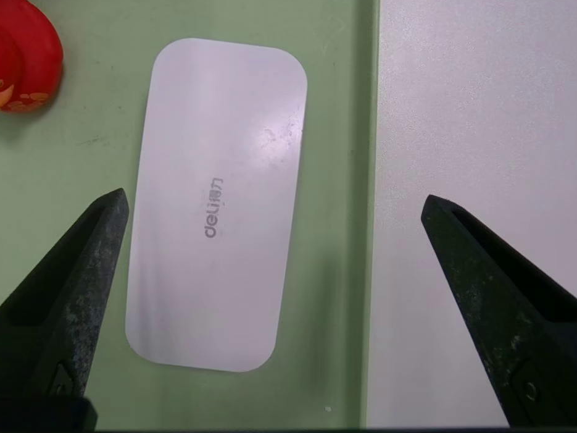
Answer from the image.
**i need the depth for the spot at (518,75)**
~19.2 cm

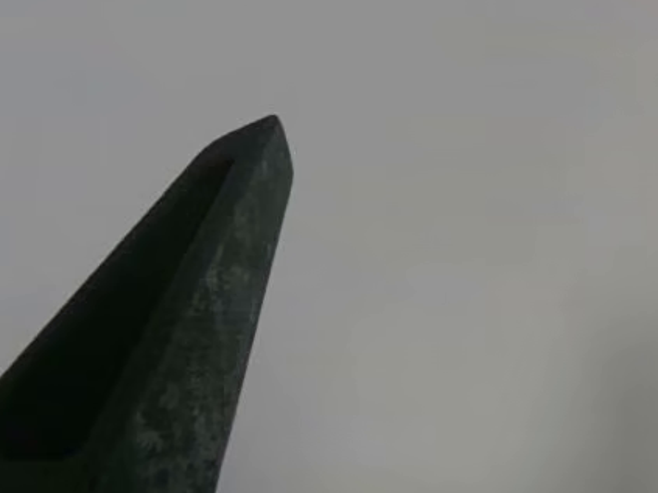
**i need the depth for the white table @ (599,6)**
~25.9 cm

